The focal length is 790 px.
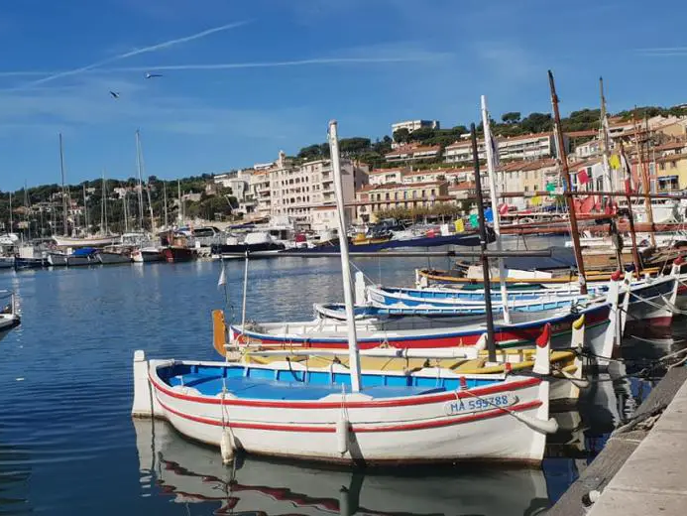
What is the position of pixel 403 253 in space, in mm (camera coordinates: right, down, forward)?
(1123, -82, 14663)

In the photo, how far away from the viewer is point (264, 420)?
13.0 metres

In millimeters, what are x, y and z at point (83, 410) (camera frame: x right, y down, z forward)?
(-5935, 3479, 18181)

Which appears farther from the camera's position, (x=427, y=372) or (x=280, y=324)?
(x=280, y=324)

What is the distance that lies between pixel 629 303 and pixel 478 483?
1478cm

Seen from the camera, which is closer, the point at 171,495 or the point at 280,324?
the point at 171,495

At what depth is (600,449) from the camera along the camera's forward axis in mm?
13412

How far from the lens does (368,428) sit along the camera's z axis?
1213 centimetres

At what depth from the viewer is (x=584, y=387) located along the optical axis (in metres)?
15.6

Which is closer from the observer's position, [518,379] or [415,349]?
[518,379]

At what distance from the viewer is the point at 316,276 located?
222ft

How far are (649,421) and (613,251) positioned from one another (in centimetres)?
3289

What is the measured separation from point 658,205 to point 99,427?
5477 centimetres

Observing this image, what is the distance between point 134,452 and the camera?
48.1ft

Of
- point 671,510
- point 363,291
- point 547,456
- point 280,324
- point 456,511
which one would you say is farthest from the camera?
point 363,291

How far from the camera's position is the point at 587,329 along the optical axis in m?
18.7

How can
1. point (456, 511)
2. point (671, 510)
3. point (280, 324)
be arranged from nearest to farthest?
point (671, 510) → point (456, 511) → point (280, 324)

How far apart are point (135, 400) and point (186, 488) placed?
176 inches

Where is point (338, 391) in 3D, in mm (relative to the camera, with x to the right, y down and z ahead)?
(-87, 2362, 14011)

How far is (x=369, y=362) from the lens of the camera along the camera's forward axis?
16556 mm

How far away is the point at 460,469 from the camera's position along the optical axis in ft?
39.8

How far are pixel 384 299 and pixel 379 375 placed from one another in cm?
1410

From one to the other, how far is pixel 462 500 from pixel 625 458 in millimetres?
2720
